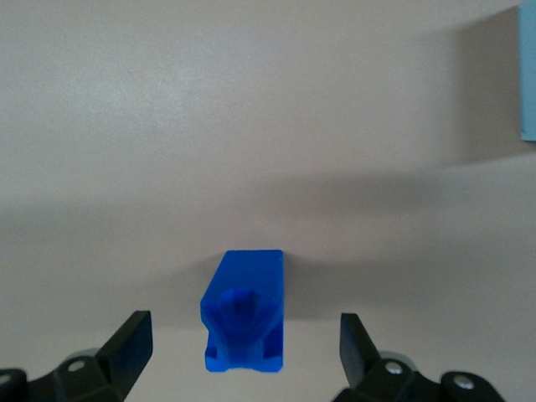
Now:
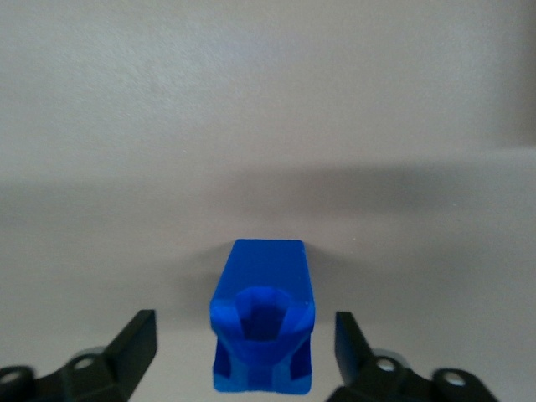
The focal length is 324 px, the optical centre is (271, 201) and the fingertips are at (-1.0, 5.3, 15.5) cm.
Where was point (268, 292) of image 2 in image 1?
[247, 292]
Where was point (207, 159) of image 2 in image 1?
[200, 182]
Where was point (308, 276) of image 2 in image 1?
[282, 279]
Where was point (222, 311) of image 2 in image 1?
[209, 308]
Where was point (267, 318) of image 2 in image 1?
[246, 312]
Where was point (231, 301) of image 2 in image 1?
[217, 300]
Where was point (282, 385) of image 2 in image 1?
[256, 363]
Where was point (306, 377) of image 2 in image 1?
[276, 357]
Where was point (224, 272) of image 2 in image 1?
[214, 278]
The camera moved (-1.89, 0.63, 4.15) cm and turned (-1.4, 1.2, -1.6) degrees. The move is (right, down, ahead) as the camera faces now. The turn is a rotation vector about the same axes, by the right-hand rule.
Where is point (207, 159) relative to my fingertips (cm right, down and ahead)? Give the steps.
In image 1: (200, 182)
Lens distortion: small
With the camera's turn undone = (200, 182) rotated by (1.4, -1.2, 1.6) degrees = (193, 172)
Shift in x = 193 - 207 = -14 px
Pixels from centre = 193 - 271 = -78 px
Depth = (focal length × move right - pixels from centre × move ahead) / shift = (324 × (-1.89) - (-78) × 4.15) / (-14) = (-612.36 - (-323.7)) / (-14) = -288.66 / (-14) = 20.6 cm
Right of the camera = (x - centre x) × depth / focal length = (207 - 271) × 20.6 / 324 = -4.1 cm
Down from the camera = (y - centre y) × depth / focal length = (159 - 201) × 20.6 / 324 = -2.7 cm
From the fingertips = (right, down, depth) - fingertips = (-4.1, -2.7, 20.6) - (-1.0, 5.3, 15.5) = (-3.1, -8.0, 5.1) cm
Is that point where the fingertips would close? no
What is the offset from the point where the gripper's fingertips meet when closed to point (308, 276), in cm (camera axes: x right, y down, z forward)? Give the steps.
In image 1: (282, 279)
Lens distortion: small
With the camera's turn undone = (282, 279) rotated by (1.4, -1.2, 1.6) degrees = (273, 271)
Shift in x = 273 - 308 = -35 px
Pixels from centre = 273 - 271 = 2 px
Depth = (focal length × move right - pixels from centre × move ahead) / shift = (324 × (-1.89) - 2 × 4.15) / (-35) = (-612.36 - 8.3) / (-35) = -620.66 / (-35) = 17.7 cm
Right of the camera = (x - centre x) × depth / focal length = (308 - 271) × 17.7 / 324 = 2.0 cm
Down from the camera = (y - centre y) × depth / focal length = (276 - 201) × 17.7 / 324 = 4.1 cm
From the fingertips = (right, down, depth) - fingertips = (2.0, 4.1, 17.7) - (-1.0, 5.3, 15.5) = (3.0, -1.2, 2.2) cm
Is that point where the fingertips would close? no
